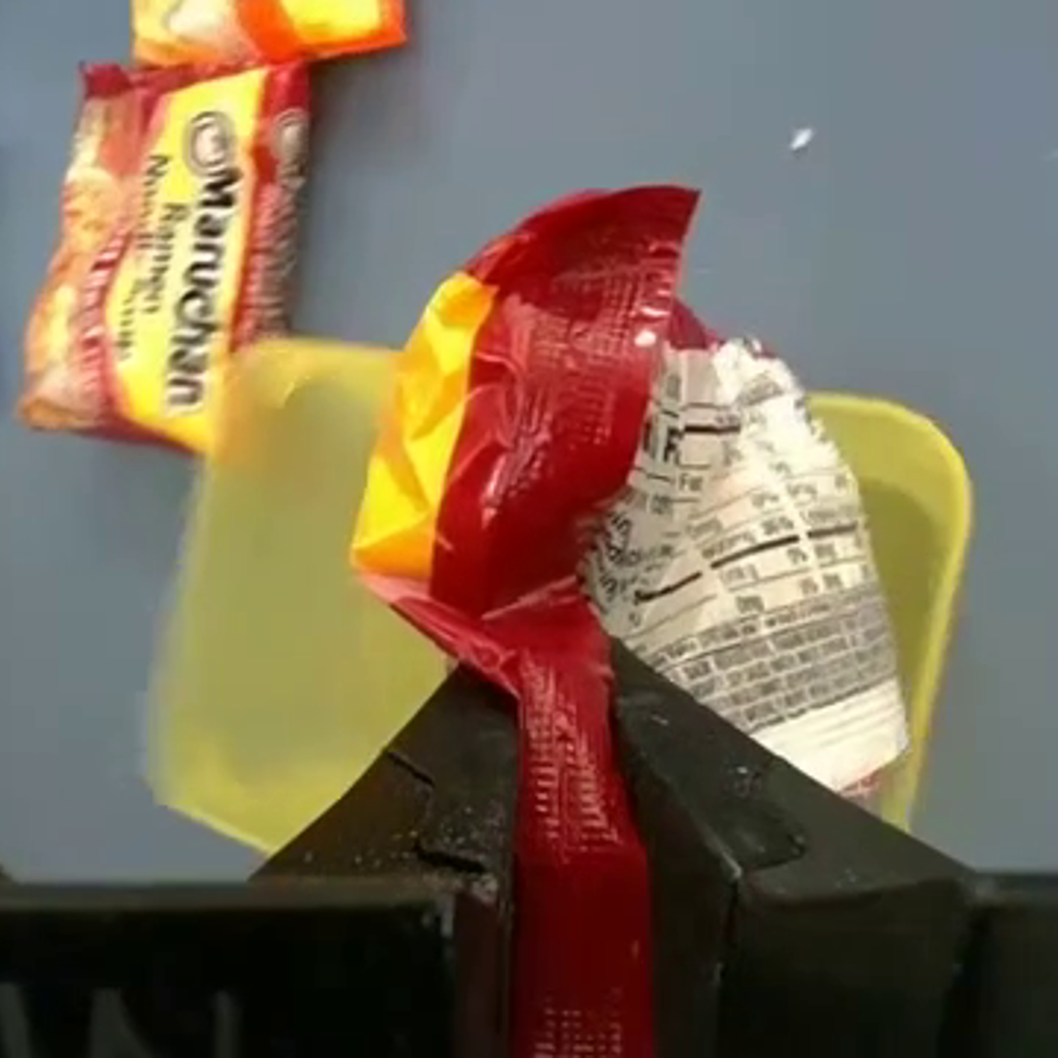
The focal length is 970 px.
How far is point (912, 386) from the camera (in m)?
0.23
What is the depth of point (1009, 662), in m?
0.22
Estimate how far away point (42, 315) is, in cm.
34.2
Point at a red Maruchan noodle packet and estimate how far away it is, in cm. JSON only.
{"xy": [171, 265], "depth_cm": 30.9}
